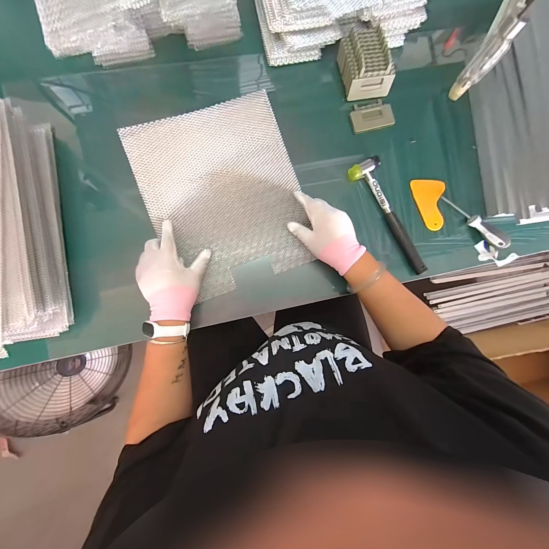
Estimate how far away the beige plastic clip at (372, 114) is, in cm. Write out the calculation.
Edges: (349, 120), (392, 111)
Actual span ~ 8.7 cm
Apparent span = sqrt((392 - 349)**2 + (120 - 111)**2) = 44 px
Focal length ~ 250 px
Depth = focal length * actual span / apparent span = 250 * 8.7 / 44 = 49.4 cm
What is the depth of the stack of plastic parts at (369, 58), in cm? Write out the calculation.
Edges: (365, 24), (365, 100)
Actual span ~ 14.5 cm
Apparent span = 100 - 24 = 76 px
Depth = focal length * actual span / apparent span = 250 * 14.5 / 76 = 47.7 cm
